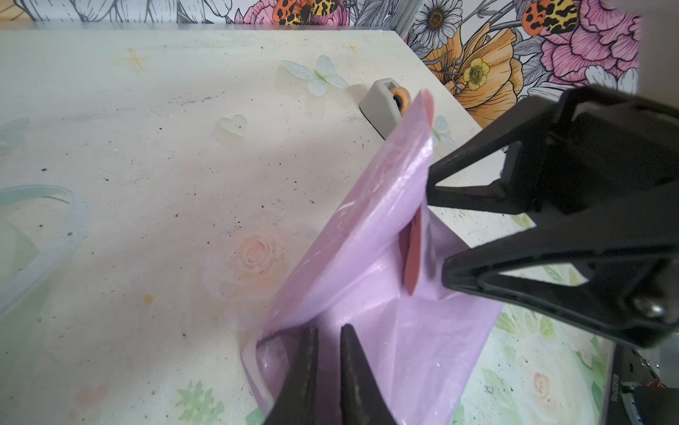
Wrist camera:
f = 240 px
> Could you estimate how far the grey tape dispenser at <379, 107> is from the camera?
0.380 m
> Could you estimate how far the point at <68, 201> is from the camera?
0.199 m
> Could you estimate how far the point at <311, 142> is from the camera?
0.332 m
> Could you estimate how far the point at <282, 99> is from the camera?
0.350 m
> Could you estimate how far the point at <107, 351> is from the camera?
0.168 m
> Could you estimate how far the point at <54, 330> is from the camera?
0.163 m
